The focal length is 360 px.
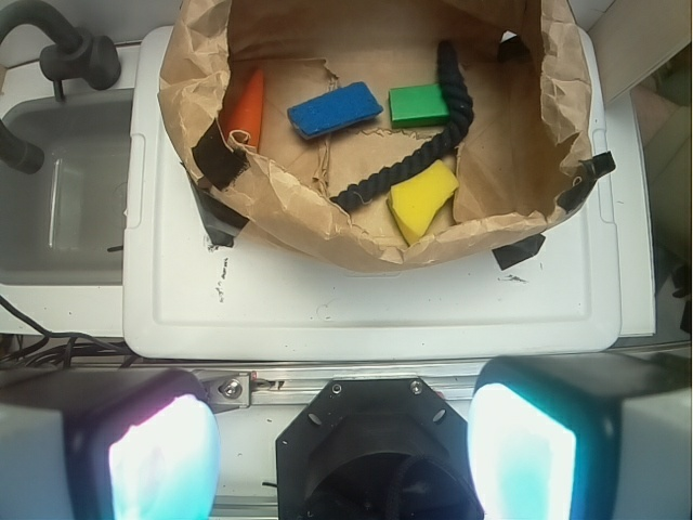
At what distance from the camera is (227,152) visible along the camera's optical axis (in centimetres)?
17.7

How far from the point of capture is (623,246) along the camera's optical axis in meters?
0.290

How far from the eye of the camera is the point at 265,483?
0.278m

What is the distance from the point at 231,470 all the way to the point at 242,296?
14.2cm

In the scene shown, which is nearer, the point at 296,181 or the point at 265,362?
the point at 296,181

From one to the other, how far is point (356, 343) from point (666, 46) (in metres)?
0.320

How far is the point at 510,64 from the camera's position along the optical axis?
0.961ft

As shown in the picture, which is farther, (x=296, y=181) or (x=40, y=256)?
(x=40, y=256)

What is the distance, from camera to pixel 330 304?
29.0 centimetres

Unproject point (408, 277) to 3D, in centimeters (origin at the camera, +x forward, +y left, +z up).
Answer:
(29.0, -6.4, -1.0)

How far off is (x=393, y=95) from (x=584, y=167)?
16.8cm

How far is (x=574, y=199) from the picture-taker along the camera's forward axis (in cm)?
16.8

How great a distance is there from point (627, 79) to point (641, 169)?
0.082 m

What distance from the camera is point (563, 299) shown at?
28.5cm

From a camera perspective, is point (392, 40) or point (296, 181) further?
point (392, 40)

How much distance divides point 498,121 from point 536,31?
93 millimetres

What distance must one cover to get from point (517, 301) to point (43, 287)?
413 millimetres

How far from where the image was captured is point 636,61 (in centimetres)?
25.2

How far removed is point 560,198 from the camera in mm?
167

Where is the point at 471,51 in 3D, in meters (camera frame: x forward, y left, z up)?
(0.299, -0.123, 0.186)

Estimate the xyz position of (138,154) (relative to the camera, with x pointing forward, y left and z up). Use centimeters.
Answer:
(30.5, 16.8, 9.7)
